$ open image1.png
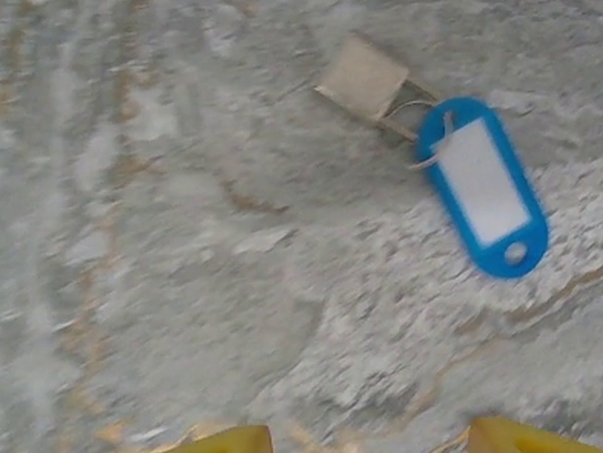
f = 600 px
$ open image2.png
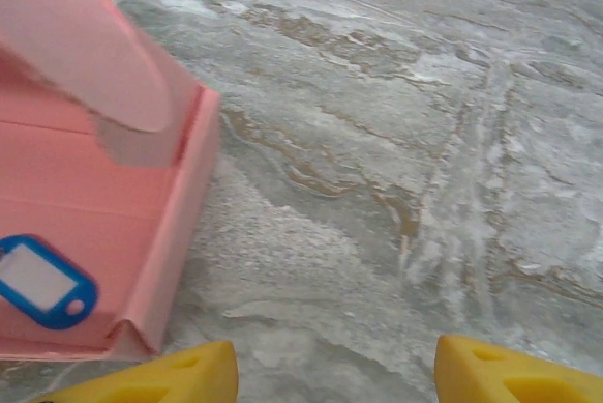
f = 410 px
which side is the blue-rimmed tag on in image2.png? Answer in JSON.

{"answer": "left"}

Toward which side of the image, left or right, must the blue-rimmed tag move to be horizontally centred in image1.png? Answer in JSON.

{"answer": "left"}

